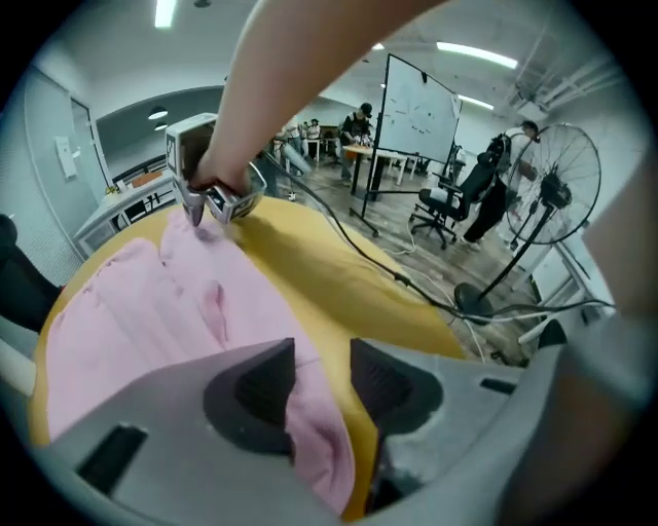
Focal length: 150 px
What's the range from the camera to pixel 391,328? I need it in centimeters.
Roughly 14.1 centimeters
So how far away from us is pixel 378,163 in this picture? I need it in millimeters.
Roughly 1959 millimeters
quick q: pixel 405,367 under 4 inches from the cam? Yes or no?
Yes
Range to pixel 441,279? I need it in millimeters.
Roughly 1204 millimeters
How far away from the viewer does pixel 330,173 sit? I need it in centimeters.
Roughly 337.5 centimeters
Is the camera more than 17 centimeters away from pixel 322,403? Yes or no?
No
